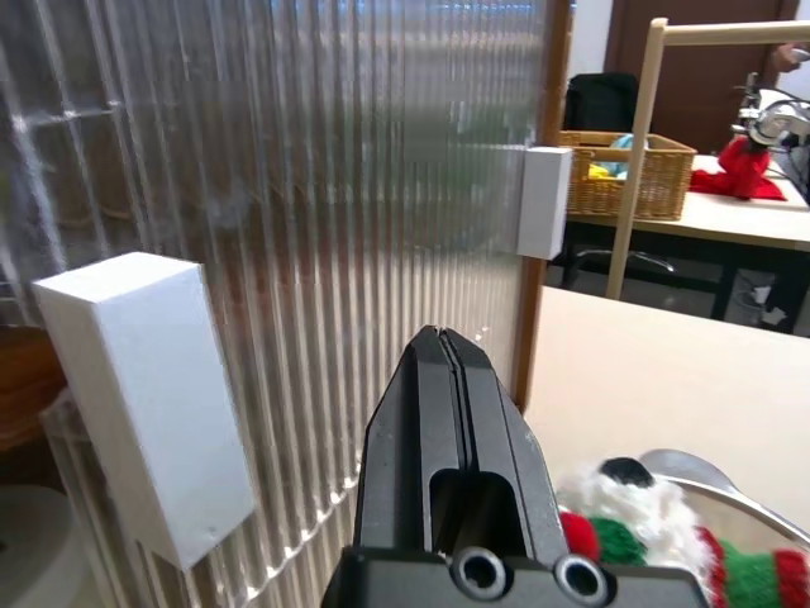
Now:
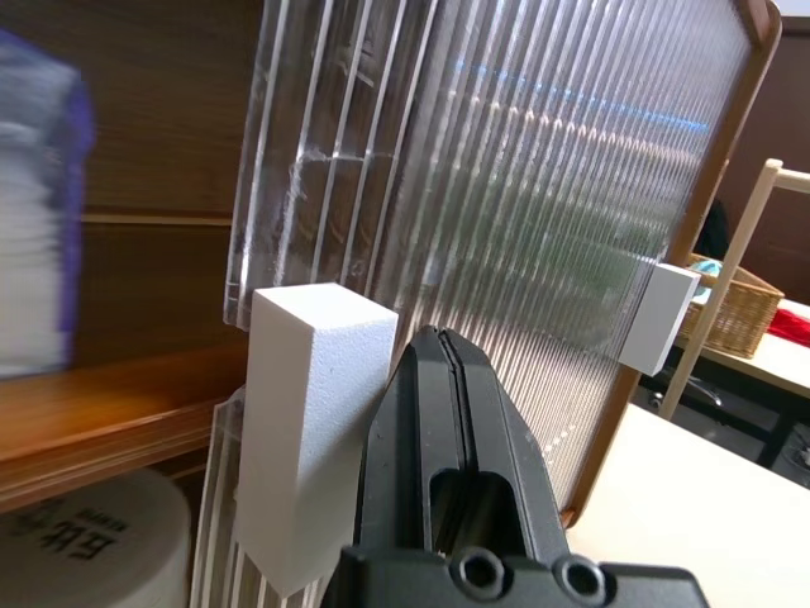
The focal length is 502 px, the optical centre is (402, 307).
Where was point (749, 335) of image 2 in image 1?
[673, 197]
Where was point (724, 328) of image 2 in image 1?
[649, 197]
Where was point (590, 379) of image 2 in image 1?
[489, 278]
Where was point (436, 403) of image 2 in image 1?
on the gripper
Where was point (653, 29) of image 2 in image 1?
out of view
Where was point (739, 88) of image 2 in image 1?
out of view
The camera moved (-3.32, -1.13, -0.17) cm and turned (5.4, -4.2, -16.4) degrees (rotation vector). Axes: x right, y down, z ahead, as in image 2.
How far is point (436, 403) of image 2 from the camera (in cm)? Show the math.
Match in image 1: it moves with the camera, so can't triangulate
Depth ~ 7.7 cm
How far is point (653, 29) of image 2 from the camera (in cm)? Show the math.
Match in image 1: out of view, so can't triangulate
Depth ~ 15.4 cm
